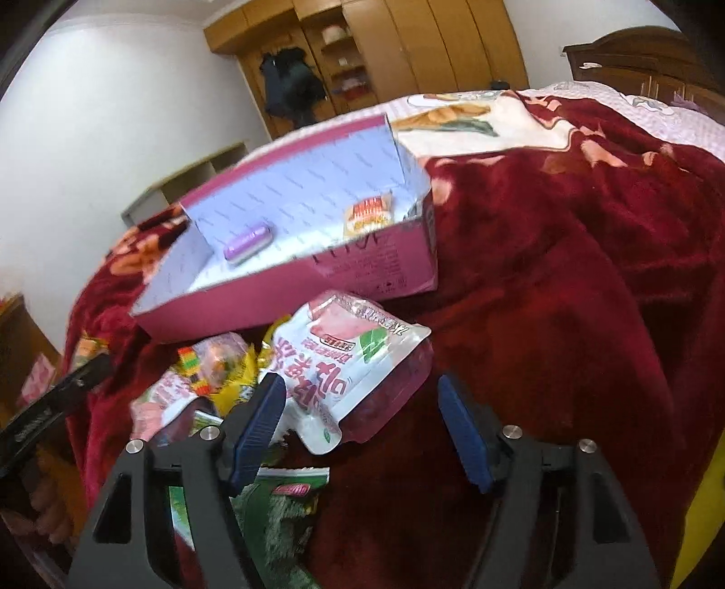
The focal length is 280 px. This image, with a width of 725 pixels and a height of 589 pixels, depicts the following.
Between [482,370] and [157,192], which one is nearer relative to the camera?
[482,370]

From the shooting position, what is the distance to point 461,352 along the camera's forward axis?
0.124 metres

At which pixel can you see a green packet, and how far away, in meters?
[281,511], 0.075 meters

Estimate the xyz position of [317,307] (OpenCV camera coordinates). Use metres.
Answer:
(-0.025, 0.002, 0.149)

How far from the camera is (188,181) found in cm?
138.7

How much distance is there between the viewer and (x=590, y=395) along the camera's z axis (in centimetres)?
7.4

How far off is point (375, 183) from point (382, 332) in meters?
0.211

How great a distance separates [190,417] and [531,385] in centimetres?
17.5

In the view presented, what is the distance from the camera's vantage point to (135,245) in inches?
15.57

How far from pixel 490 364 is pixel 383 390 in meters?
0.048

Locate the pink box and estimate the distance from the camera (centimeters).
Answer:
(272, 294), 16.8 centimeters

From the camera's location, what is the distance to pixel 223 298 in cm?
17.2

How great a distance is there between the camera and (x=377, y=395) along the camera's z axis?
11.0 centimetres

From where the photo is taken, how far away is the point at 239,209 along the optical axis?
0.299m

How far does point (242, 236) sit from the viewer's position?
28.6cm

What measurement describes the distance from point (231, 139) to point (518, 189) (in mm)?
2964

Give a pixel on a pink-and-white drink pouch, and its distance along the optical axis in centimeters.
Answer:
(344, 372), 11.2 centimeters

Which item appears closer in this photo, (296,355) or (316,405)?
(316,405)

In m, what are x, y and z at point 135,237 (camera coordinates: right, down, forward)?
(-0.483, -0.143, 0.431)

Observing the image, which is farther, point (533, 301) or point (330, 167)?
point (330, 167)
